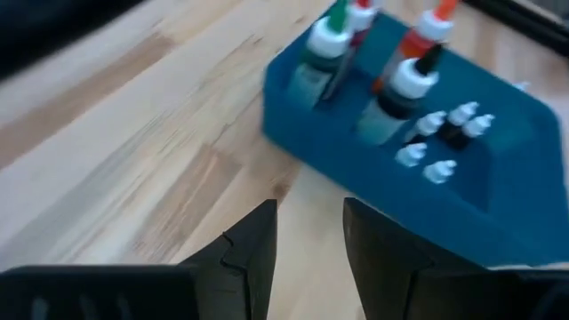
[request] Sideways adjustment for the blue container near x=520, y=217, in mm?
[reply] Right 196 mm.
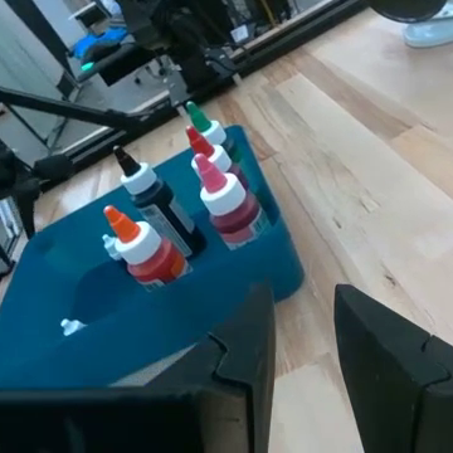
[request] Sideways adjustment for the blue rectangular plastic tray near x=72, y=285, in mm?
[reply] Left 214 mm.
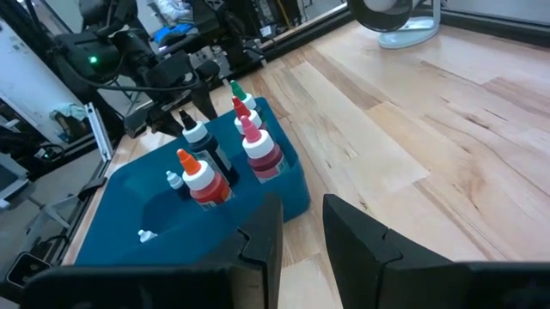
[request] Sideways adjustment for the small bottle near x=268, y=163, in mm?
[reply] Left 18 mm.
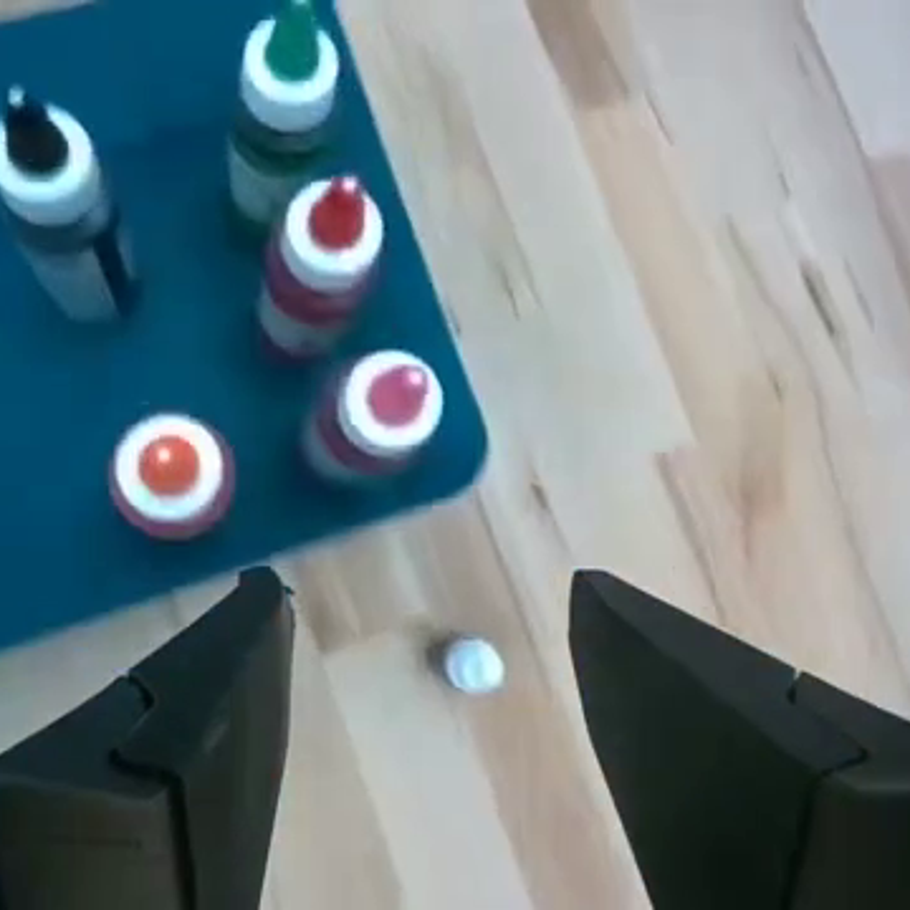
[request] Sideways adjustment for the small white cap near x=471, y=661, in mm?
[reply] Right 29 mm.
